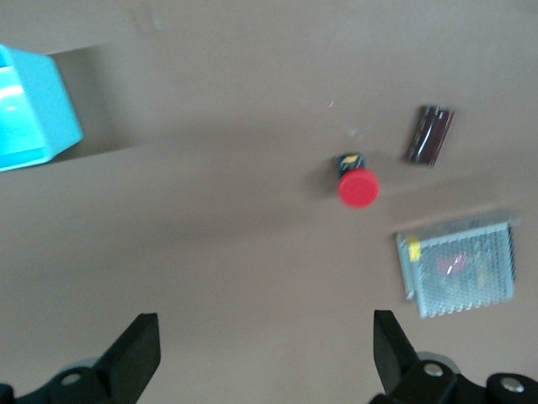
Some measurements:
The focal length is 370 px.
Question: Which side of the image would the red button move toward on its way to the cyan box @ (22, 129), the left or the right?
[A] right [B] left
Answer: B

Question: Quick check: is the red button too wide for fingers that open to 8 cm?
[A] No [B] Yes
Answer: A

